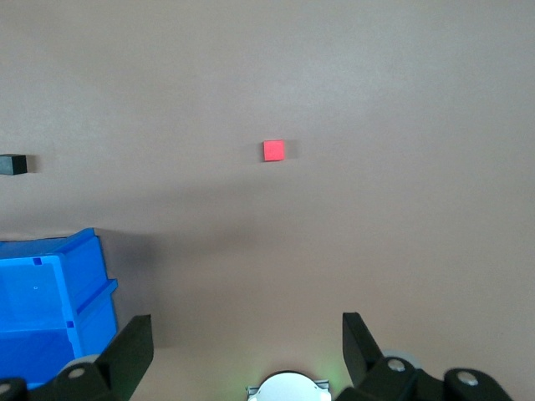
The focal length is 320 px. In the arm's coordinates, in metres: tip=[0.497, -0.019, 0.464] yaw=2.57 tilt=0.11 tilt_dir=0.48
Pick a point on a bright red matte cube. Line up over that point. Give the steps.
Bright red matte cube: pixel (273, 148)
Where the gripper would land: (274, 181)
Offset right in the image ≈ -0.001 m
Offset up in the image ≈ 0.064 m
Image right, in the arm's axes = (cos(yaw), sin(yaw)) = (cos(2.57), sin(2.57)) = (-0.841, 0.541)
Image up, in the arm's axes = (-sin(yaw), cos(yaw)) = (-0.541, -0.841)
Move = offset right · image right + offset up · image up = -0.001 · (-0.841, 0.541) + 0.064 · (-0.541, -0.841) = (-0.034, -0.054) m
New position = tip + move = (0.497, -0.019) + (-0.034, -0.054) = (0.463, -0.073) m
Length of the move = √((-0.034)² + (-0.054)²) = 0.064 m
Lined up already (within 0.02 m)? 0.064 ≥ 0.02, so no
